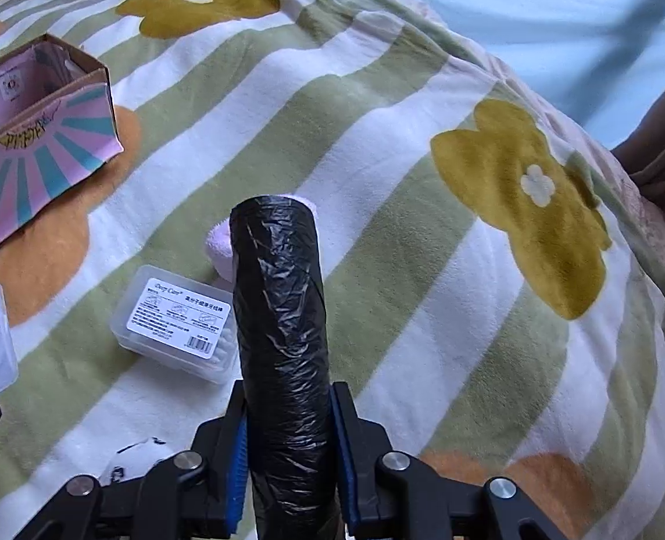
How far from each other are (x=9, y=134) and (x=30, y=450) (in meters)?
0.231

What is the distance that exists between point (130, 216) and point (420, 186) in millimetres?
243

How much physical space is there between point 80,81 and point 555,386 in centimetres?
44.0

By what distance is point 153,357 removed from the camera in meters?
0.205

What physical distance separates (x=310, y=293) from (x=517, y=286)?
0.233 metres

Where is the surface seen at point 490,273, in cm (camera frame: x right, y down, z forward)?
(12.7, 0.1, 26.8)

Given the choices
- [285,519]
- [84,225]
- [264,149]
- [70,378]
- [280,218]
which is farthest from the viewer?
[264,149]

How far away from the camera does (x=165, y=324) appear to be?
20.3cm

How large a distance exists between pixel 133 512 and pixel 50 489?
7.77 inches

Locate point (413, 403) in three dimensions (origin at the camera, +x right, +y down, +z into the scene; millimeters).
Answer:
(59, 92, 237)

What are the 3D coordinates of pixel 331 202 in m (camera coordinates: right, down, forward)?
(-0.001, -0.055, 0.289)

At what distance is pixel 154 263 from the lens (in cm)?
25.2

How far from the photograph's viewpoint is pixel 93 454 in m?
0.173

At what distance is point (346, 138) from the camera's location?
304mm

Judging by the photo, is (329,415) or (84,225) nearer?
(329,415)

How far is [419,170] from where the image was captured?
29.6 centimetres

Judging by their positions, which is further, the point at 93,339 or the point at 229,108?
the point at 229,108

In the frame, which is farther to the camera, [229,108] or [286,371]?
[229,108]

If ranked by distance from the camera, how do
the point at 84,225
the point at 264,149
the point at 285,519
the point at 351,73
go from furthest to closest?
the point at 351,73
the point at 264,149
the point at 84,225
the point at 285,519

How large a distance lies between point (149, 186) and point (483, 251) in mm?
286

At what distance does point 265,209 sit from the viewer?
101mm

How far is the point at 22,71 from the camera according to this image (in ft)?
0.758

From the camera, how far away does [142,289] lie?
8.31 inches
